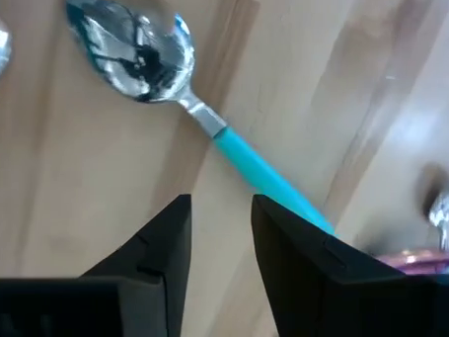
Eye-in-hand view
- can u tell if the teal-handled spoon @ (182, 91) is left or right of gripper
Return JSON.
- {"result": "left"}
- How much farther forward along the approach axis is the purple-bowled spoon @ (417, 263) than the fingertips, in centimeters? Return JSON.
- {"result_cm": 7.3}
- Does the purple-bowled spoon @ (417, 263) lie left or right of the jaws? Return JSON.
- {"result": "right"}
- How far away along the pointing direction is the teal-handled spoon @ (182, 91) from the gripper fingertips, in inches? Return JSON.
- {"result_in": 1.8}
